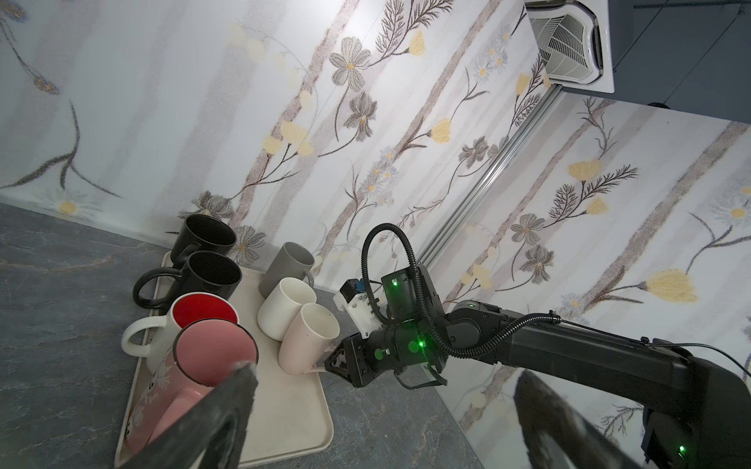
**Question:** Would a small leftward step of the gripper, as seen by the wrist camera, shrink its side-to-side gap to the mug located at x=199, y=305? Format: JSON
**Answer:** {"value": "yes"}

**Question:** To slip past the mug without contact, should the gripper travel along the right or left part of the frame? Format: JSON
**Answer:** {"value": "right"}

